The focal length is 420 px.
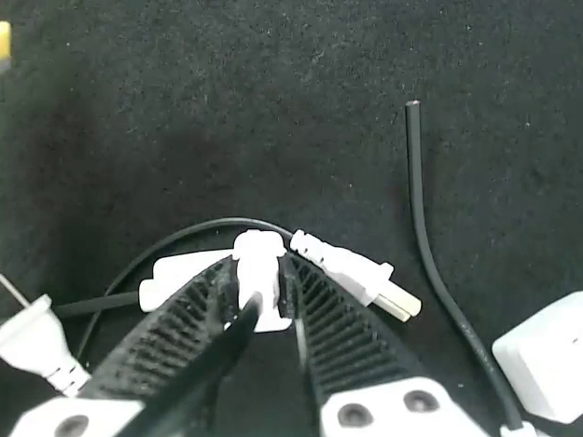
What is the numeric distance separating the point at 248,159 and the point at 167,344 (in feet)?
0.312

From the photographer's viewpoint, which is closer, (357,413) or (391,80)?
(357,413)

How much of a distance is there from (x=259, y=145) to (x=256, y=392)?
0.098 metres

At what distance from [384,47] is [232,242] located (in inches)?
4.13

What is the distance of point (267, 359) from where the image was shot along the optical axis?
0.166m

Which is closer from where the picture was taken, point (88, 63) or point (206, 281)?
point (206, 281)

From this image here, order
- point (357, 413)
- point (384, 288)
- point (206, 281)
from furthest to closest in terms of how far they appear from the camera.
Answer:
1. point (384, 288)
2. point (206, 281)
3. point (357, 413)

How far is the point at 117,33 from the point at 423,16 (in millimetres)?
130

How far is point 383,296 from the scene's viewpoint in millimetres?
161

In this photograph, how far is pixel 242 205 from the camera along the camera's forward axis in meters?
0.172

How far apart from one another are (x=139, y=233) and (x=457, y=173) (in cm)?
13.2

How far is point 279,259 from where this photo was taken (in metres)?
0.133

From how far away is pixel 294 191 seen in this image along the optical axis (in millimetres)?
173

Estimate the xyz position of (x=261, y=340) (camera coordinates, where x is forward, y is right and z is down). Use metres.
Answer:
(0.167, -0.012, 0.048)

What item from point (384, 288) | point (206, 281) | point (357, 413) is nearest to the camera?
point (357, 413)

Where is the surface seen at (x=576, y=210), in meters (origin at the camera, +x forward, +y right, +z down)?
(0.177, 0.118, -0.004)

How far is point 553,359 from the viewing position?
15.0cm

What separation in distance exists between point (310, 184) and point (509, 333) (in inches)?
3.80

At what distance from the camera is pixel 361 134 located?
0.579 feet

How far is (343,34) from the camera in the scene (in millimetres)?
180

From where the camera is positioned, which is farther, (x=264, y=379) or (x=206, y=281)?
(x=264, y=379)

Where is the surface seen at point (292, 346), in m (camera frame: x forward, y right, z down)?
(0.167, 0.000, 0.050)

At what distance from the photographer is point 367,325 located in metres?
0.101
